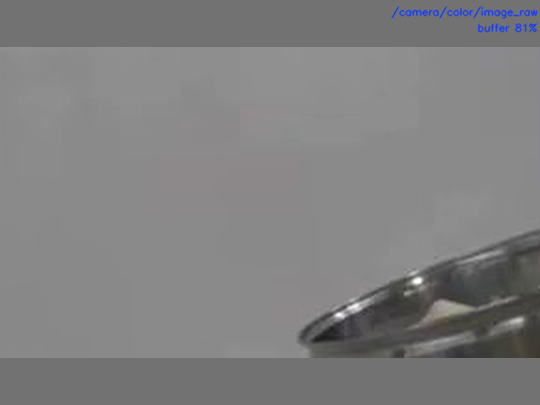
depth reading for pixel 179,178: 742 millimeters
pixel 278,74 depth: 785 millimeters
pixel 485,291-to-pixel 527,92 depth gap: 268 millimeters
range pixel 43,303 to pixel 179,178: 221 millimeters
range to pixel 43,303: 688 millimeters
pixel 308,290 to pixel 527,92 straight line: 382 millimeters
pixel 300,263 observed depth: 761 millimeters
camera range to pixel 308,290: 758 millimeters
